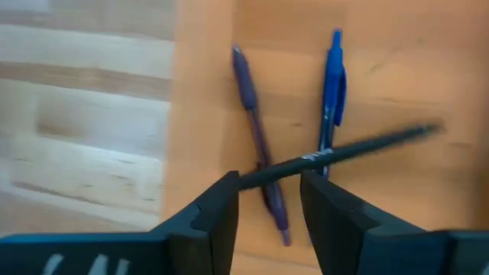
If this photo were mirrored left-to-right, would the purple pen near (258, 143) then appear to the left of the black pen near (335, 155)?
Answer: no
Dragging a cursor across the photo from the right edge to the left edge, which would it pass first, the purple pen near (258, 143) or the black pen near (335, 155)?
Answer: the black pen
